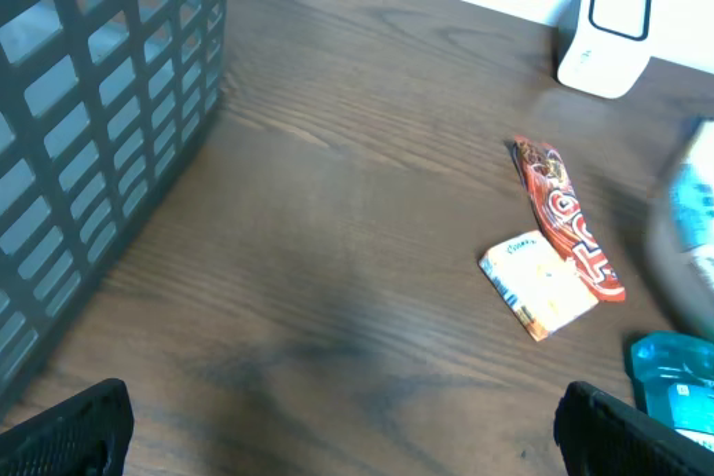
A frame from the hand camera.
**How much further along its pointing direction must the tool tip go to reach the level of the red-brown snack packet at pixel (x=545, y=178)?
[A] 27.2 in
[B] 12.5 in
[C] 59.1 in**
[B]

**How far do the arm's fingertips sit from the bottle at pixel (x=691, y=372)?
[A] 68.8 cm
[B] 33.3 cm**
[B]

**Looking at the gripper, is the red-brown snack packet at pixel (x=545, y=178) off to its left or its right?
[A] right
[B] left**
[A]

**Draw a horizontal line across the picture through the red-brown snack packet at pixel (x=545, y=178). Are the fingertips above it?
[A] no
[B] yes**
[A]

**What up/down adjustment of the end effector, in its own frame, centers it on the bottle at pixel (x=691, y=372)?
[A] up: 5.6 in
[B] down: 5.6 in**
[B]

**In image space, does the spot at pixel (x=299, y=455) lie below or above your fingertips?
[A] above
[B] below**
[B]

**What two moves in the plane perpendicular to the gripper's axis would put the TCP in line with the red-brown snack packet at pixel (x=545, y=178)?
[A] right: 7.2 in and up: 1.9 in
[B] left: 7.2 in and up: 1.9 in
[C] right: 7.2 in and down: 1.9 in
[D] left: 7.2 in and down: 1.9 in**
[C]

